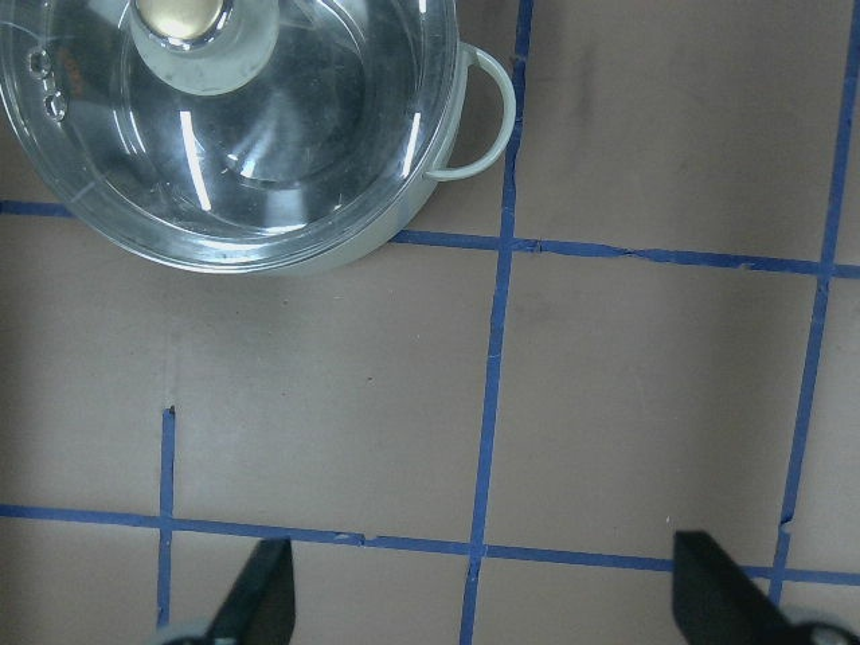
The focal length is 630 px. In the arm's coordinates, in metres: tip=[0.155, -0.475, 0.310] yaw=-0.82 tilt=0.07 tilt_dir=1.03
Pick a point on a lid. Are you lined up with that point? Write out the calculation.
Lid: at (225, 135)
Spot straight below the gripper: (457, 378)
Offset right in the picture ≈ -0.144 m
Offset up in the picture ≈ 0.167 m
Picture right, in the arm's axes = (cos(yaw), sin(yaw)) = (cos(-0.82), sin(-0.82)) = (0.682, -0.731)
Picture up, in the arm's axes = (-sin(yaw), cos(yaw)) = (0.731, 0.682)
Move = offset right * picture right + offset up * picture up = -0.144 * (0.682, -0.731) + 0.167 * (0.731, 0.682) = (0.024, 0.219) m
Goal = tip + move = (0.155, -0.475) + (0.024, 0.219) = (0.179, -0.256) m
Length of the move = sqrt(0.024^2 + 0.219^2) = 0.220 m
Lined up (within 0.02 m)? 0.220 >= 0.02, so no
